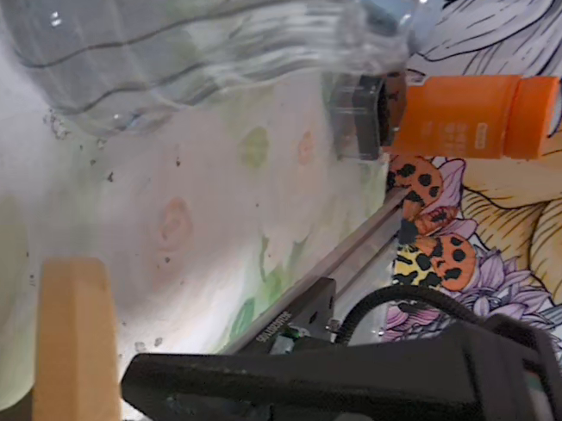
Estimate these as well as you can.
**Question:** Taking depth into account, what's the distance between the spot at (301, 113) and the spot at (533, 99)? Give it in centimetres.
**Answer:** 16.8

**Question:** What's the range from the camera to the spot at (221, 335)? Give it in centimetres.
**Answer:** 32.3

**Question:** distance camera the spot at (458, 101)
Give it in centimetres.
**Answer:** 48.2

